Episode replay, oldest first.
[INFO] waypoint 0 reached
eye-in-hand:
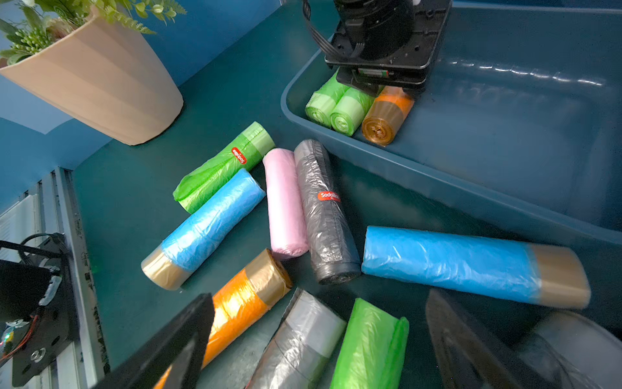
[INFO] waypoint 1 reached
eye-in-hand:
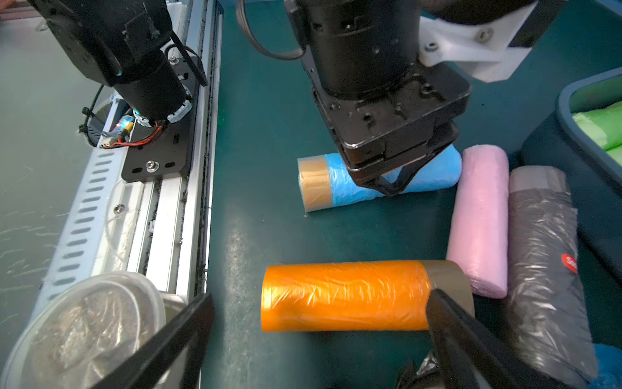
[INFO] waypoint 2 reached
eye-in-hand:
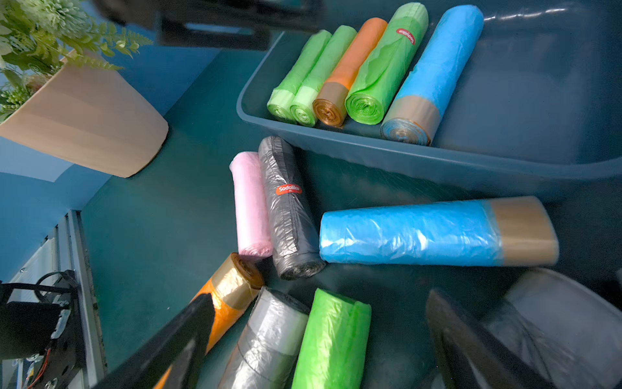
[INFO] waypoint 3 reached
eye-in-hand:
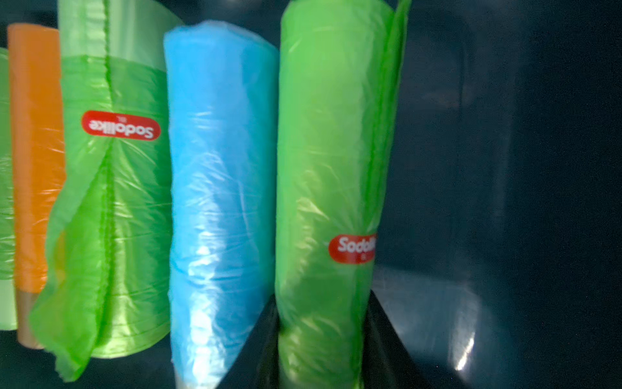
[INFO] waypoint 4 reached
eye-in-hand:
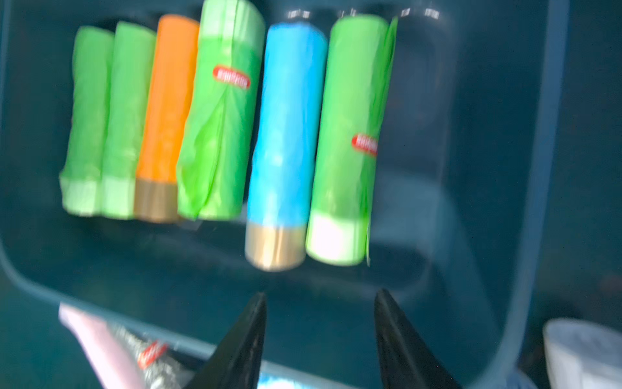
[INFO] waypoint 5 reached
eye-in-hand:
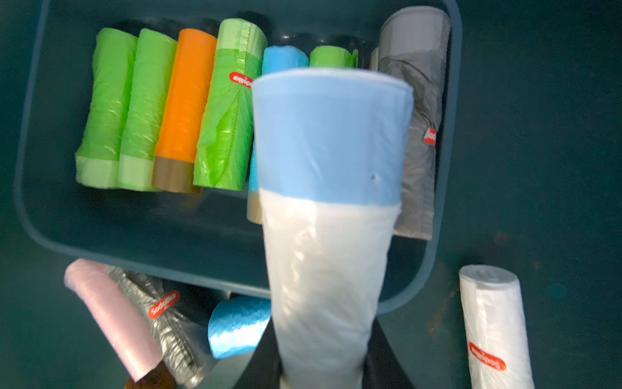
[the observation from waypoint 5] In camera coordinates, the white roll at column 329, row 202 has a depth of six centimetres.
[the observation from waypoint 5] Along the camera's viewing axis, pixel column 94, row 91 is twenty-one centimetres out.
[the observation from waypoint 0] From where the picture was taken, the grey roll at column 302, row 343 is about seventeen centimetres away.
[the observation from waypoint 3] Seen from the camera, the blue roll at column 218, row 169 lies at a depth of seven centimetres.
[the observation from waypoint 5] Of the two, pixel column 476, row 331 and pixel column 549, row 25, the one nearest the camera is pixel column 476, row 331.
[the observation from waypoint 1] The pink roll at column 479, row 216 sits nineteen centimetres from the camera.
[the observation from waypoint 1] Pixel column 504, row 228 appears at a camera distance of nineteen centimetres.
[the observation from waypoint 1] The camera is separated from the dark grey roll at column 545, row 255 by seventeen centimetres.
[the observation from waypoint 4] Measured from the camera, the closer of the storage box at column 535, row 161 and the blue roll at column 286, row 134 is the storage box.
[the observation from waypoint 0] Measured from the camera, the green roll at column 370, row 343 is sixteen centimetres away.
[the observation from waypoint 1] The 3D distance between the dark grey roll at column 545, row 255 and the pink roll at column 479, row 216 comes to five centimetres.
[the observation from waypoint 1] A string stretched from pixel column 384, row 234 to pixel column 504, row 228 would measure ten centimetres.
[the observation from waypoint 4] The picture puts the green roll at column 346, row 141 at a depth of thirteen centimetres.
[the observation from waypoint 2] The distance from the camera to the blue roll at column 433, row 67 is twenty-one centimetres.
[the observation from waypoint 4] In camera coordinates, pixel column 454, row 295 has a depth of fourteen centimetres.
